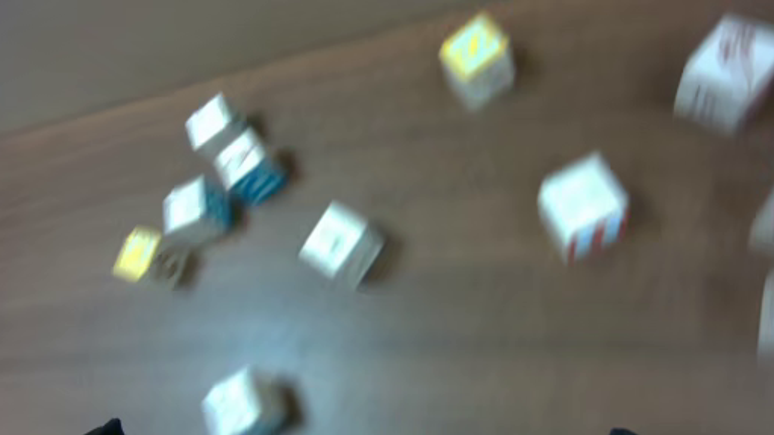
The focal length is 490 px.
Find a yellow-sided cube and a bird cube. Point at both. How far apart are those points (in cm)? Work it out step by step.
Yellow-sided cube: at (477, 55), depth ≈ 27.6 cm
Bird cube: at (733, 67), depth ≈ 22.1 cm
Gap across the image ≈ 10.8 cm
Depth gap = 27.6 - 22.1 = 5.5 cm
Total distance = sqrt(gap across the image^2 + depth gap^2) = sqrt(10.8^2 + 5.5^2) = 12.1 cm
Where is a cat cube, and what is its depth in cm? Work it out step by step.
Position in the image: (343, 247)
Edge pixels: (315, 227), (370, 264)
Size in pixels = sqrt((370 - 315)^2 + (264 - 227)^2) = 66 px
True size ≈ 3.9 cm
Depth = focal length * true size / size in pixels = 490 * 3.9 / 66 = 29.0 cm
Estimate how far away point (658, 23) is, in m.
0.273
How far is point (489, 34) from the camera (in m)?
0.276
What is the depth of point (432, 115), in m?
0.313
